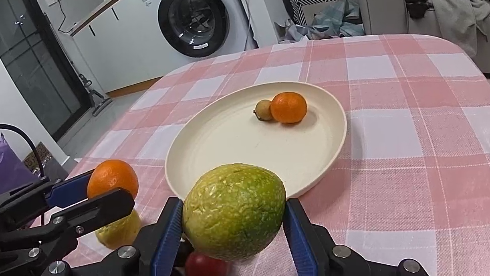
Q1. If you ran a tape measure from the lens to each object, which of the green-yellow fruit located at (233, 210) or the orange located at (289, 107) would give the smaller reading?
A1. The green-yellow fruit.

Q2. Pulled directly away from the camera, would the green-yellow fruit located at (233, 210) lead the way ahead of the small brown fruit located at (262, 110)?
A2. No.

